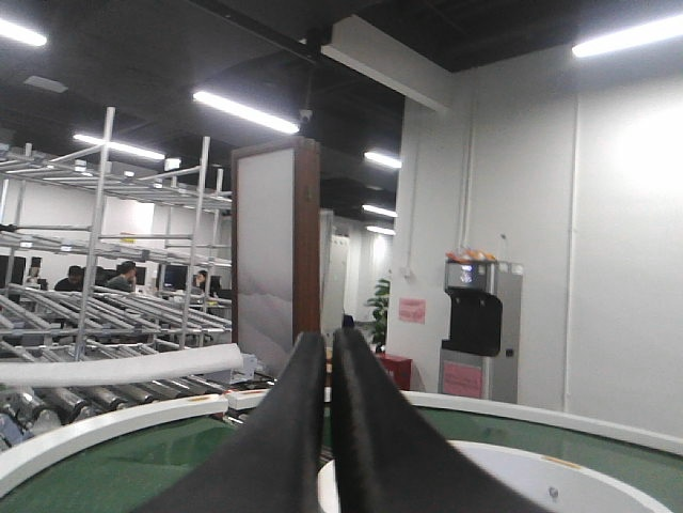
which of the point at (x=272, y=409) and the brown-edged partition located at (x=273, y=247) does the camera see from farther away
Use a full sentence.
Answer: Comparing the point at (x=272, y=409) with the brown-edged partition located at (x=273, y=247), the object at greater depth is the brown-edged partition located at (x=273, y=247).
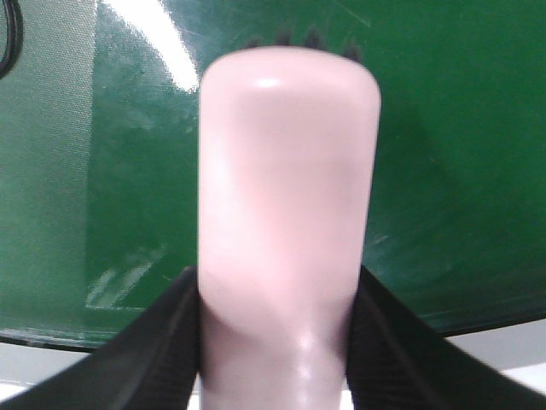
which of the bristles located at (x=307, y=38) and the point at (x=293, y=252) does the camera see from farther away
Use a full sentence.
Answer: Comparing the bristles located at (x=307, y=38) with the point at (x=293, y=252), the object at greater depth is the bristles located at (x=307, y=38).
